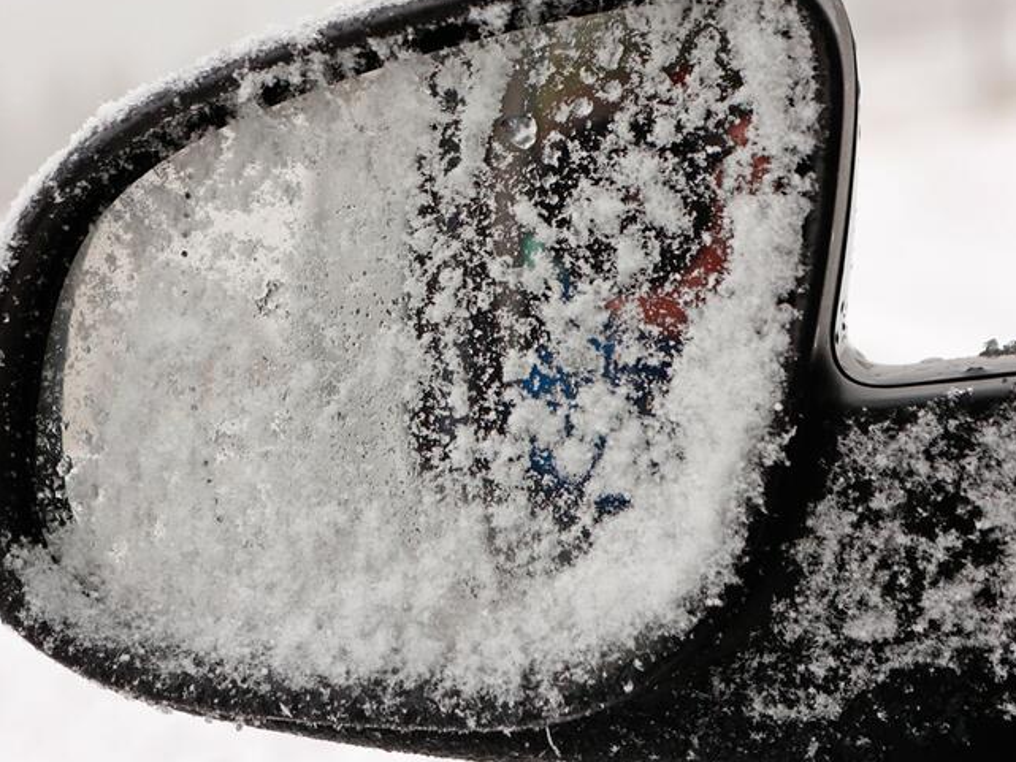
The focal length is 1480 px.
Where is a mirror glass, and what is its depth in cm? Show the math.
Pixel: (439, 363)
Endpoints: (59, 629), (820, 97)
Size in pixels = √((820 - 59)² + (629 - 97)²) = 929 px
Actual size ≈ 18.5 cm
Distance from the camera = focal length · actual size / size in pixels = 1480 · 18.5 / 929 = 29.5 cm
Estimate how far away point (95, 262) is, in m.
0.323
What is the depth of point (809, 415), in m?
0.263
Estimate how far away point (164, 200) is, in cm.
31.2
